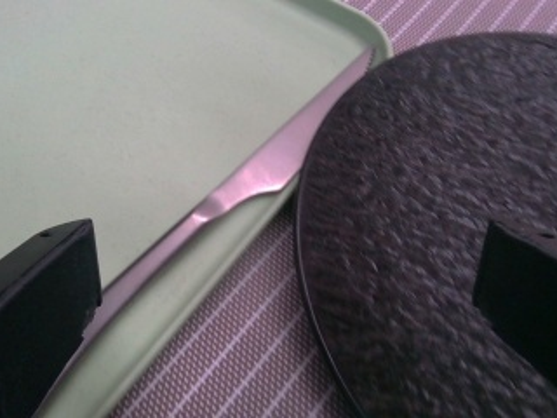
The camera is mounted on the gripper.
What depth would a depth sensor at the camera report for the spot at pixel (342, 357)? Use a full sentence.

Measured from the camera, the spot at pixel (342, 357) is 125 millimeters away.

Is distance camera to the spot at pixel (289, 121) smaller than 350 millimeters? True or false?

True.

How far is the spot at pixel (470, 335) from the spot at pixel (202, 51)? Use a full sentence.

The distance from the spot at pixel (470, 335) to the spot at pixel (202, 51) is 184 millimeters.

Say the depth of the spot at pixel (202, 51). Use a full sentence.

Relative to the camera, the spot at pixel (202, 51) sits at a depth of 205 millimeters.

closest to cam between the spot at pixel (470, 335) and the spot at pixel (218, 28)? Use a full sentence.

Looking at the spot at pixel (470, 335) and the spot at pixel (218, 28), the camera sits closer to the spot at pixel (470, 335).

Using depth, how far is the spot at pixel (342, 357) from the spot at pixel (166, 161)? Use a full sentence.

From the spot at pixel (342, 357) to the spot at pixel (166, 161) it is 115 millimeters.

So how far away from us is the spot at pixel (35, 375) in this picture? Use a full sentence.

From the lens, the spot at pixel (35, 375) is about 63 millimeters away.

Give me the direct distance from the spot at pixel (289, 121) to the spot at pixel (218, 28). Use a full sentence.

The actual distance between the spot at pixel (289, 121) and the spot at pixel (218, 28) is close to 77 millimeters.

